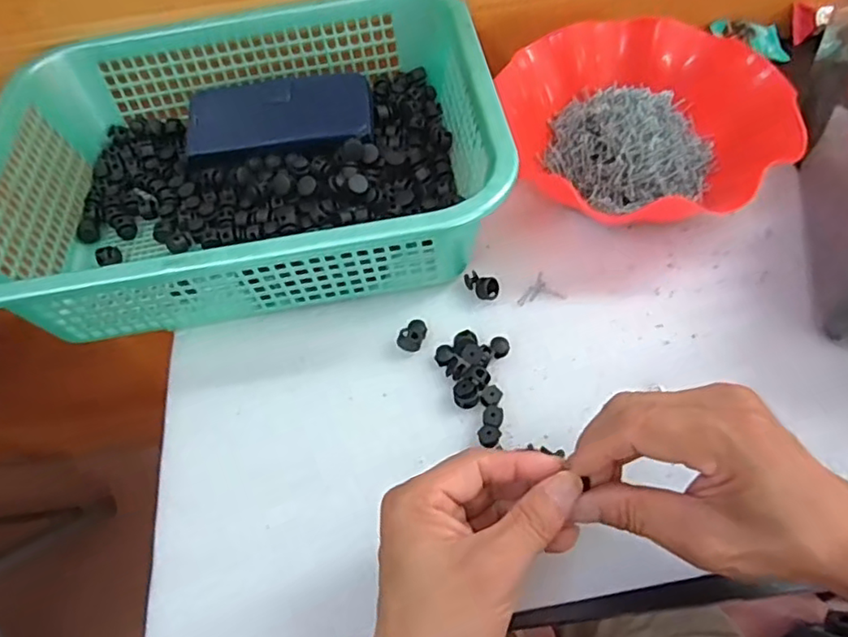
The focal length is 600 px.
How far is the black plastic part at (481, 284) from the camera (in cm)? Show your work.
Edge pixels: (463, 280), (499, 291)
Actual size ~ 2.8 cm
Apparent size = sqrt((499 - 463)**2 + (291 - 280)**2) = 38 px
Depth = focal length * actual size / apparent size = 600 * 2.8 / 38 = 44.2 cm
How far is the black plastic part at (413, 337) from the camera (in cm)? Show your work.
Edge pixels: (420, 319), (404, 350)
Actual size ~ 2.5 cm
Apparent size = sqrt((420 - 404)**2 + (350 - 319)**2) = 35 px
Depth = focal length * actual size / apparent size = 600 * 2.5 / 35 = 42.9 cm
